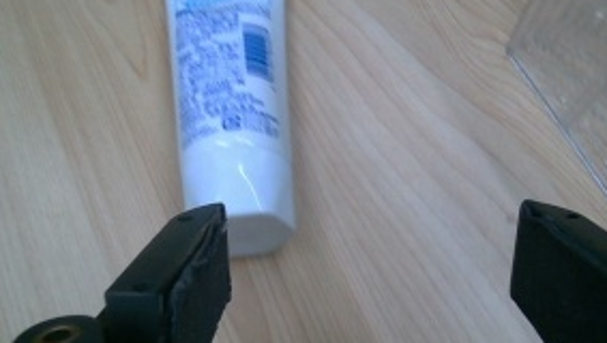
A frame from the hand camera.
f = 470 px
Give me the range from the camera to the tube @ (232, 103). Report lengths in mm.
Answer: 169mm
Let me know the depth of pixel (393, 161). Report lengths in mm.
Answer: 198mm
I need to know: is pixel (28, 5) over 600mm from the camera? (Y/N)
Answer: N
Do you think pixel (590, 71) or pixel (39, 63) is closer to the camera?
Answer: Pixel (590, 71)
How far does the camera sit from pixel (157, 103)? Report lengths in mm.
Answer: 211mm
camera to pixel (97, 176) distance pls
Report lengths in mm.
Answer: 196mm
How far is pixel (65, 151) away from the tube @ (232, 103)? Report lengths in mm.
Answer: 82mm
